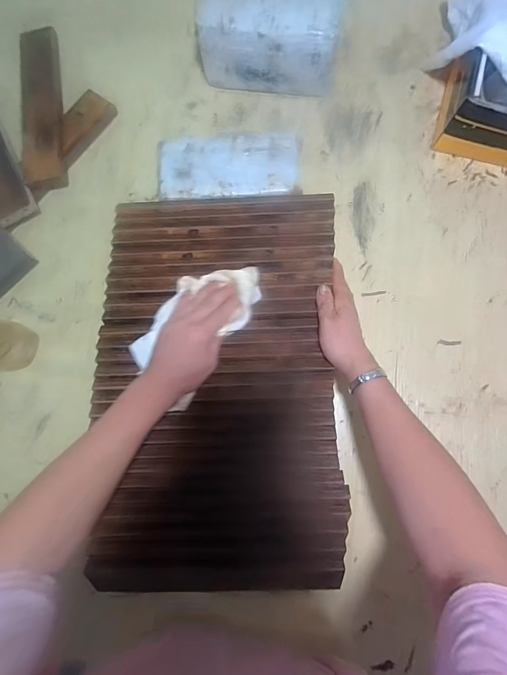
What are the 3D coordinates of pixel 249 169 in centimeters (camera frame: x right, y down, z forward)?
(-0.6, -23.9, 46.5)

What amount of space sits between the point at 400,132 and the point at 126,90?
1.551 ft

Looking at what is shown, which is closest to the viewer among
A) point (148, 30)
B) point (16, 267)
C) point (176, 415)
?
point (176, 415)

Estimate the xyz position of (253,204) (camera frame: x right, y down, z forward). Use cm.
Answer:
(0.0, -19.0, 46.5)

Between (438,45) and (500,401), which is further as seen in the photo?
(438,45)

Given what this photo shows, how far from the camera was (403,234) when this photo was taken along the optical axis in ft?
1.658

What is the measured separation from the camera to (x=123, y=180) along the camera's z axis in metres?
0.534

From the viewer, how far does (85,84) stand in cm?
56.5

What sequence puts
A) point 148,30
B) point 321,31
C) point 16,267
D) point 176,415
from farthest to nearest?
1. point 148,30
2. point 16,267
3. point 321,31
4. point 176,415

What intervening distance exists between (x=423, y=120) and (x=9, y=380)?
0.774 metres

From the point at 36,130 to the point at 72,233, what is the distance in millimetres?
180

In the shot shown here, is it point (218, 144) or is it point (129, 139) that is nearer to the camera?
point (218, 144)

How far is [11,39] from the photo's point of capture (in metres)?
0.571

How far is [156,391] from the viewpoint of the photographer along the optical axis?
361 mm

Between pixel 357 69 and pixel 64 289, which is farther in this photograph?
pixel 357 69

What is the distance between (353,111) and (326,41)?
0.371 ft

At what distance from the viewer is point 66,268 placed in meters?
0.515

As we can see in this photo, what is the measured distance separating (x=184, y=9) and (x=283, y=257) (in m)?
0.541

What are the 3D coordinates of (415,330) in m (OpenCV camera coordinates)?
(0.238, -0.010, 0.481)

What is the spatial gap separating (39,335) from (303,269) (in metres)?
0.407

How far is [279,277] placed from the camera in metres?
0.448

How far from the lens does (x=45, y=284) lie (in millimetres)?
512

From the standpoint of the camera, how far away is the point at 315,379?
1.343ft
